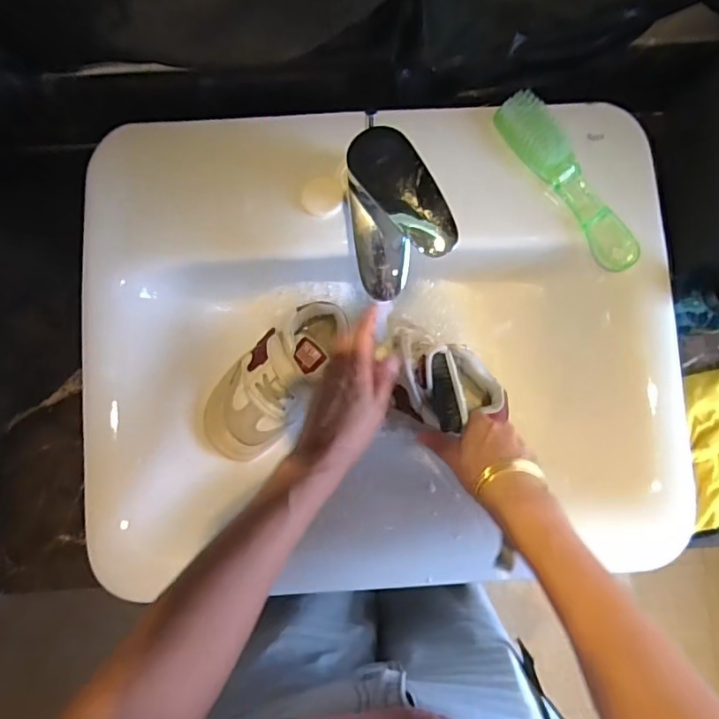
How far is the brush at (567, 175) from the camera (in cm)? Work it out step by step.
Opposite edges: (507, 99), (632, 266)
Physical size across the view ≈ 19.5 cm
Size in the image = √((632 − 507)² + (266 − 99)²) = 209 px
Focal length ≈ 530 px
Depth = focal length × physical size / size in the image = 530 × 19.5 / 209 = 49.4 cm
